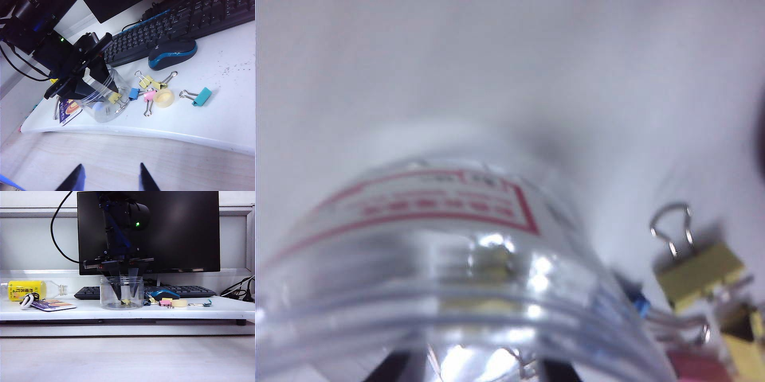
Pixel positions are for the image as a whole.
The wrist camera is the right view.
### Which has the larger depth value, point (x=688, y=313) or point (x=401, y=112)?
Of point (x=688, y=313) and point (x=401, y=112), the camera is farther from point (x=688, y=313).

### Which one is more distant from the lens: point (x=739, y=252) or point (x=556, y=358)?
Of point (x=739, y=252) and point (x=556, y=358), the one farther from the camera is point (x=739, y=252).

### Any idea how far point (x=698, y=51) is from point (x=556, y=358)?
Measured in 3D, the distance from point (x=698, y=51) to point (x=556, y=358) is 8.9cm.

